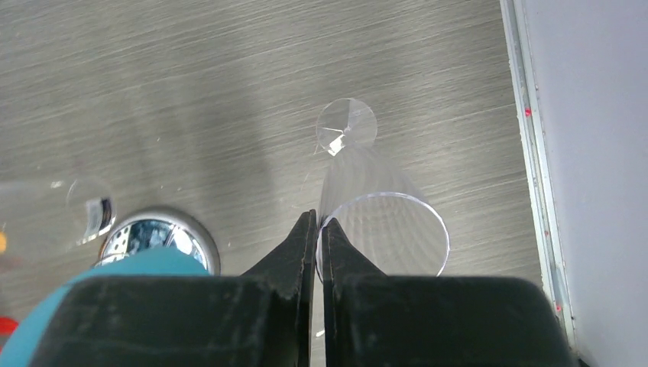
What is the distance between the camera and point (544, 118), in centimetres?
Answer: 38.3 centimetres
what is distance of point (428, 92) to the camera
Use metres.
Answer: 0.388 metres
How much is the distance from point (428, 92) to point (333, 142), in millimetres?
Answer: 126 millimetres
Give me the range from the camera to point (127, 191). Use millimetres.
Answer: 407 millimetres
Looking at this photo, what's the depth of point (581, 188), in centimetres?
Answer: 35.9 centimetres
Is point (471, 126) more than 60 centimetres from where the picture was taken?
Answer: No
